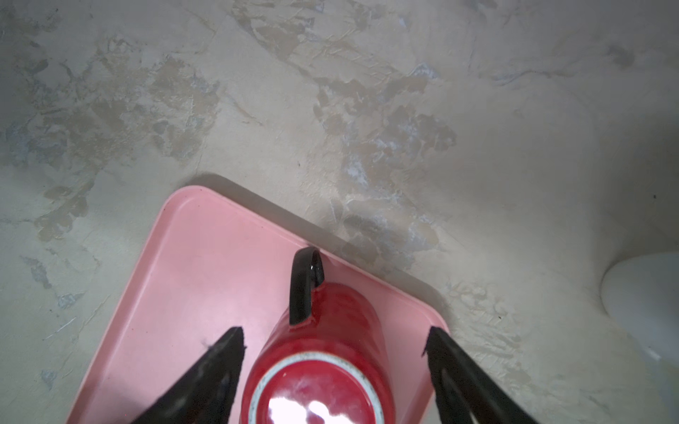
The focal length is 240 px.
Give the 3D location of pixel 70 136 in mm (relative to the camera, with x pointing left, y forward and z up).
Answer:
(257, 231, 66)

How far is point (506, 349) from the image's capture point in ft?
0.652

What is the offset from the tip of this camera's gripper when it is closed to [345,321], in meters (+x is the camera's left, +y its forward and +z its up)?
(-0.007, 0.051, -0.013)

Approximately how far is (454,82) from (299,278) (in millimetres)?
200

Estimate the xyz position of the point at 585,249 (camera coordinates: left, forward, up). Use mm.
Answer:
(-206, 197, -31)

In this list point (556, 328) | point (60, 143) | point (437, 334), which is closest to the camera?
point (437, 334)

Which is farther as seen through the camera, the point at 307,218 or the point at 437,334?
the point at 307,218

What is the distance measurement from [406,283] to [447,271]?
0.035 m

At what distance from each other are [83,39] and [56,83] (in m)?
0.048

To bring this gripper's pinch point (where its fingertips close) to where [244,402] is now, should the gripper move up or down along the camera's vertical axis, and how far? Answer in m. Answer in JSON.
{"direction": "down", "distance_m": 0.044}

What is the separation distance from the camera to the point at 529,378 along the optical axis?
19.7 centimetres

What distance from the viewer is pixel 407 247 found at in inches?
8.12

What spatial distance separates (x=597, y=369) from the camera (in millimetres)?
194

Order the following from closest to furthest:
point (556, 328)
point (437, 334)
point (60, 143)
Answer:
1. point (437, 334)
2. point (556, 328)
3. point (60, 143)

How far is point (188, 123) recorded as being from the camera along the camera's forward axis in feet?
0.733

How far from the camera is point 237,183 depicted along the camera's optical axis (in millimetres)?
218

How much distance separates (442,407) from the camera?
8.3cm

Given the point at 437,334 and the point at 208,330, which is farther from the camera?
the point at 208,330

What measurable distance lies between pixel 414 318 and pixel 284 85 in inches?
8.80

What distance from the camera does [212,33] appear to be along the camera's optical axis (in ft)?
0.736

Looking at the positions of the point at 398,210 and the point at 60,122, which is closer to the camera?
the point at 398,210

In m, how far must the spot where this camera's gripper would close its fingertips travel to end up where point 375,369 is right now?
0.046

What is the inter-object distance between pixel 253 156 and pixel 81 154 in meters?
0.171

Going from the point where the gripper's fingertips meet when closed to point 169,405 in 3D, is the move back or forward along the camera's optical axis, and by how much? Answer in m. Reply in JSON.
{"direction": "back", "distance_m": 0.035}

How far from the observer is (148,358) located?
21.6 centimetres

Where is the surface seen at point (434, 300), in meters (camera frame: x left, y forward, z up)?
(-0.084, 0.203, -0.073)

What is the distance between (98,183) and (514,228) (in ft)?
1.248
